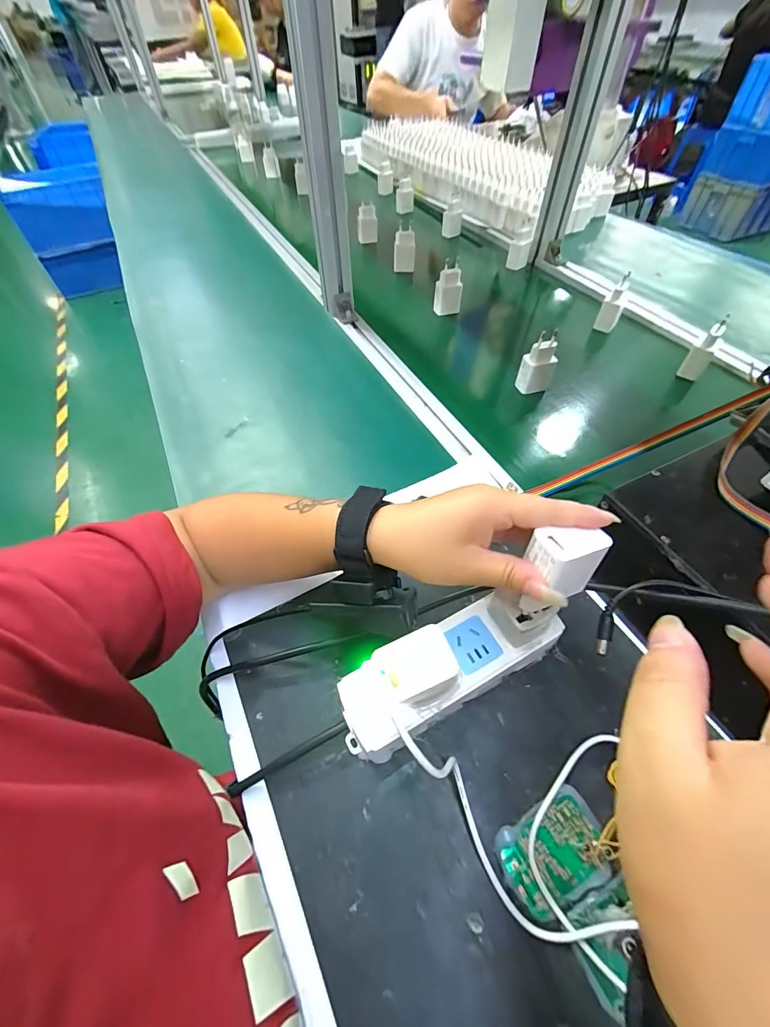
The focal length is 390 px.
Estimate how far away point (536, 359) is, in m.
0.498
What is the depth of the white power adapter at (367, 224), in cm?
84.0
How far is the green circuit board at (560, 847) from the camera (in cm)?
24.2
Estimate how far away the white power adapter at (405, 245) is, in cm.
74.5
